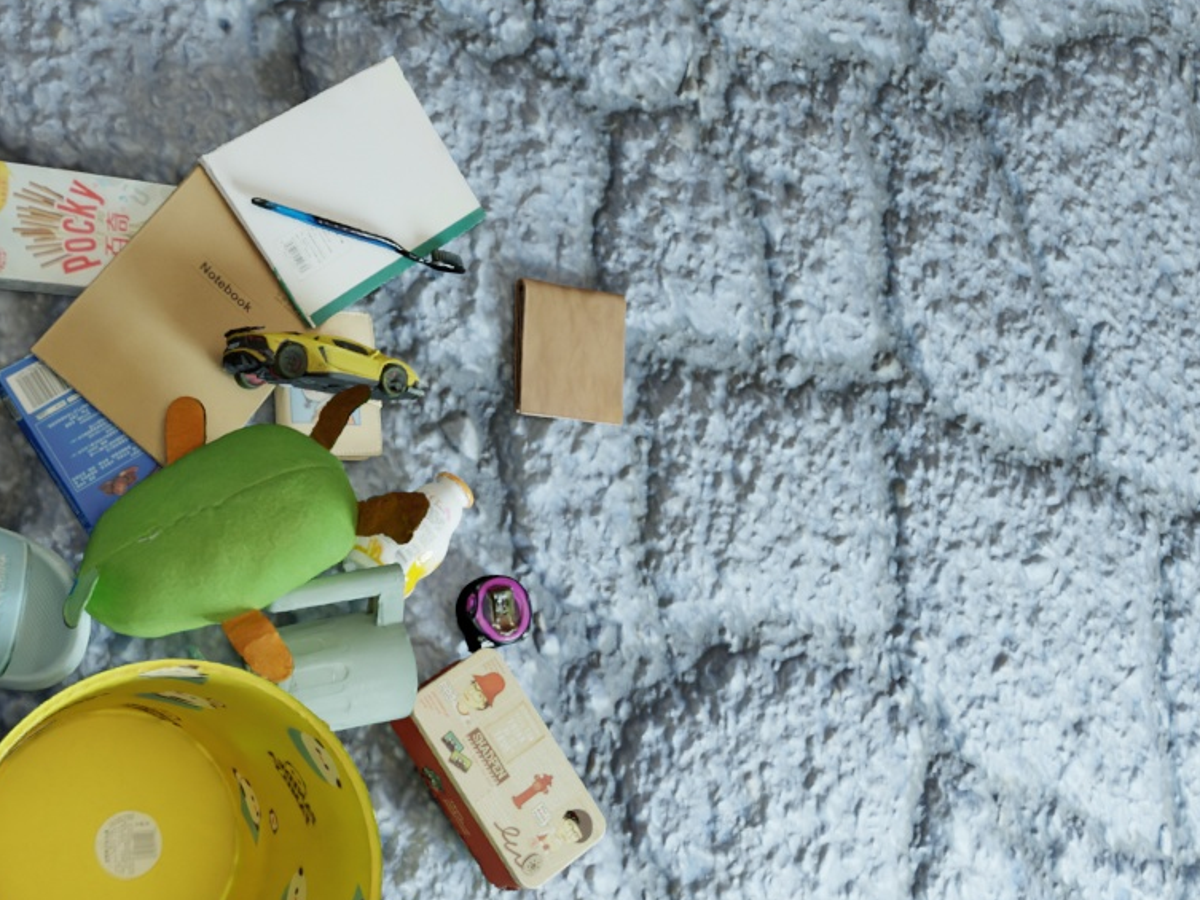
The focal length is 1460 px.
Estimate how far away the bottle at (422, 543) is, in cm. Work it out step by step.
Edges: (351, 570), (455, 473)
Real span parallel to the image plane ≈ 10.6 cm
Span in the image = √((455 − 351)² + (570 − 473)²) = 142 px
Distance = focal length × real span ÷ span in the image = 1460 × 10.6 ÷ 142 = 109.0 cm
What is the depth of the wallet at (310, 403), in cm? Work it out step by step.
Edges: (342, 311), (343, 461)
Real span parallel to the image plane ≈ 11.4 cm
Span in the image = √((343 − 342)² + (461 − 311)²) = 150 px
Distance = focal length × real span ÷ span in the image = 1460 × 11.4 ÷ 150 = 111.0 cm
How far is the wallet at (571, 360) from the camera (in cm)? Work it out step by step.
Edges: (568, 286), (568, 419)
Real span parallel to the image plane ≈ 11.0 cm
Span in the image = 419 − 286 = 133 px
Distance = focal length × real span ÷ span in the image = 1460 × 11.0 ÷ 133 = 120.8 cm
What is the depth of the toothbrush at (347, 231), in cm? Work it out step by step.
Edges: (251, 200), (482, 213)
Real span parallel to the image plane ≈ 17.6 cm
Span in the image = √((482 − 251)² + (213 − 200)²) = 231 px
Distance = focal length × real span ÷ span in the image = 1460 × 17.6 ÷ 231 = 111.2 cm
